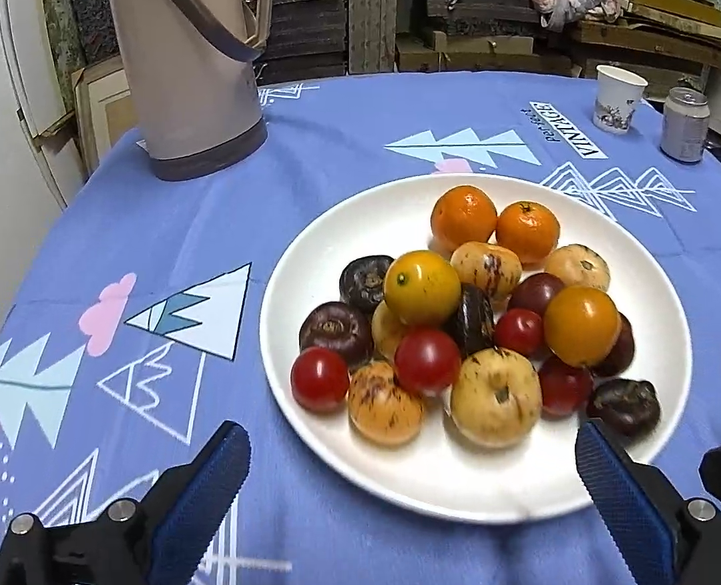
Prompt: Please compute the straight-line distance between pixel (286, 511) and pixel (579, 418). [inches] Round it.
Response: 6

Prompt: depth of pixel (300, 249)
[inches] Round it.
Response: 11

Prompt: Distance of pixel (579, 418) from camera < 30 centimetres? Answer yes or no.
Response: yes

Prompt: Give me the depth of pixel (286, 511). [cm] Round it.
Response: 18

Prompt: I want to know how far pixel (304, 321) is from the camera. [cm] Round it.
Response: 23

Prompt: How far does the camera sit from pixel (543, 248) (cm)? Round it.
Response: 25

